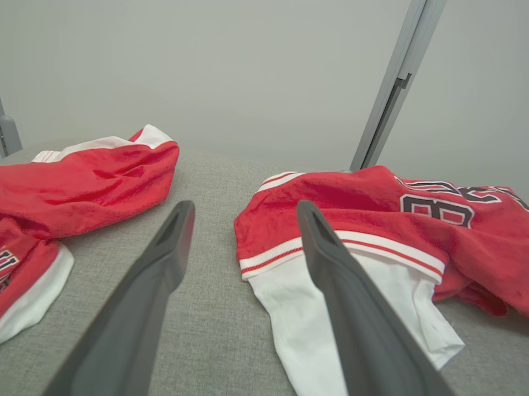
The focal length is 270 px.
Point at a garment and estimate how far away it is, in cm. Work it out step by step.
Pixel: (429, 232)
Opposite edges: (398, 178), (444, 362)
Span in the image = √((444 − 398)² + (362 − 178)²) = 190 px
True span ≈ 13.6 cm
Distance from the camera = focal length × true span / span in the image = 270 × 13.6 / 190 = 19.3 cm
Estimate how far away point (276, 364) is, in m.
0.167
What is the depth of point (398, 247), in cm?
20.3
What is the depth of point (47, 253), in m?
0.187
